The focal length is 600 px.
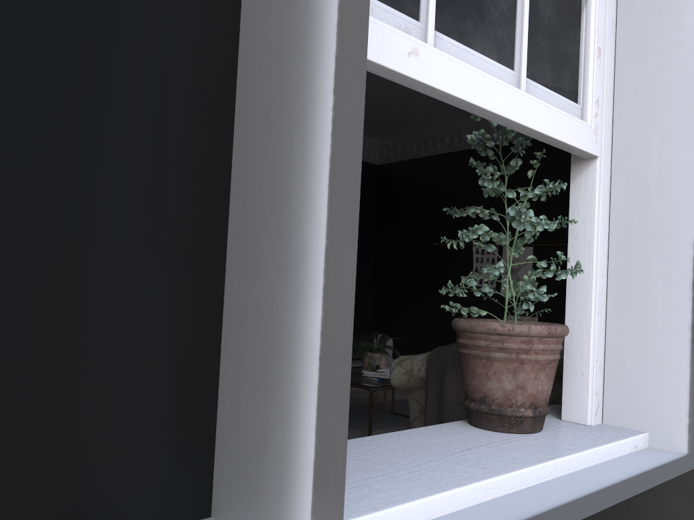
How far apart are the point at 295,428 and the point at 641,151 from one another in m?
1.71

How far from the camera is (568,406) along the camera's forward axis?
2101 mm

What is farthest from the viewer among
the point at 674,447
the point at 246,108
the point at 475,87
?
the point at 674,447

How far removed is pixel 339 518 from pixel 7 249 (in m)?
0.59

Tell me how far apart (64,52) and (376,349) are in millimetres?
5090

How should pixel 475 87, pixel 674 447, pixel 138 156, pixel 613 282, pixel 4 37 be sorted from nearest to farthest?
1. pixel 4 37
2. pixel 138 156
3. pixel 475 87
4. pixel 674 447
5. pixel 613 282

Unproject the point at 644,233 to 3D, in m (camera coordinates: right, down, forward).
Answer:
(1.01, -0.13, 2.03)

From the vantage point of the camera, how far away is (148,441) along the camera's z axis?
38.7 inches

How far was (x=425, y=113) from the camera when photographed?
8.42 m

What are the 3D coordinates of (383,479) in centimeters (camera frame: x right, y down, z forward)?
(8, 46, 133)

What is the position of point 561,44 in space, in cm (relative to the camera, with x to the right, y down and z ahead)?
(69, -74, 194)

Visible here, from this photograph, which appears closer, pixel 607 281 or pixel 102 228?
pixel 102 228

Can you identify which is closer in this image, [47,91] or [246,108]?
[47,91]

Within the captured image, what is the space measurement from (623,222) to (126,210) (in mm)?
1736

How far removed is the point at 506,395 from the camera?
185cm

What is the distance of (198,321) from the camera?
1042 millimetres

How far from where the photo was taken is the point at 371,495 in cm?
122

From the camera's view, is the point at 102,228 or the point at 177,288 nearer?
the point at 102,228

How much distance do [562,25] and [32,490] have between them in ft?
6.34

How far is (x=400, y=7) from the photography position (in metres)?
1.42

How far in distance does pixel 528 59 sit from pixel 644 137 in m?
0.56

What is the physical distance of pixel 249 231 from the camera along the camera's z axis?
103 centimetres

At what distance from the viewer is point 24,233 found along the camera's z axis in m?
0.86
